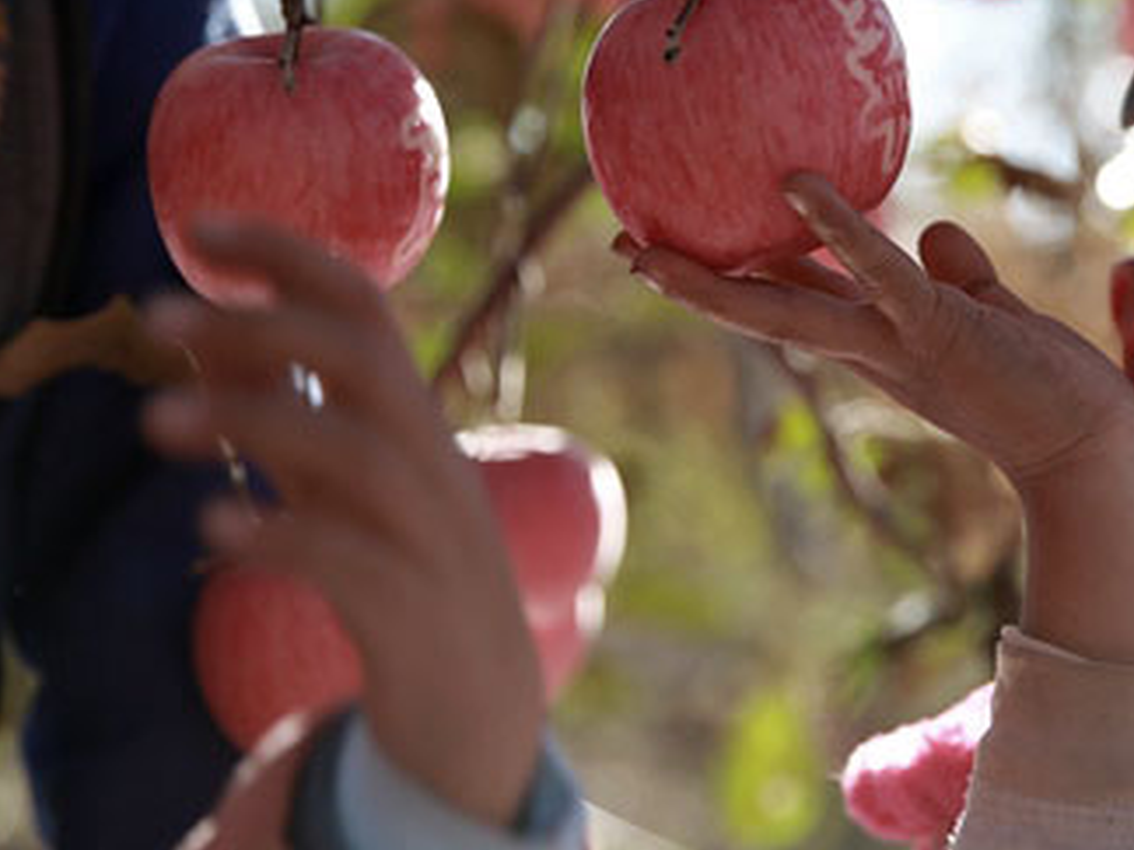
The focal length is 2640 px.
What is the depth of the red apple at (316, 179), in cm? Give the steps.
Edge pixels: (146, 162), (451, 162)
Actual size ≈ 9.1 cm
Size in pixels = 451 - 146 = 305 px
Depth = focal length * actual size / size in pixels = 2640 * 9.1 / 305 = 78.8 cm
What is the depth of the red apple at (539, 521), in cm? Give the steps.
Edge pixels: (542, 425), (542, 598)
Actual size ≈ 8.8 cm
Size in pixels = 598 - 425 = 173 px
Depth = focal length * actual size / size in pixels = 2640 * 8.8 / 173 = 134.3 cm
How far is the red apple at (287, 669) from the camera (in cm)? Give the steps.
Edge pixels: (248, 568), (248, 750)
Actual size ≈ 7.3 cm
Size in pixels = 750 - 568 = 182 px
Depth = focal length * actual size / size in pixels = 2640 * 7.3 / 182 = 105.9 cm
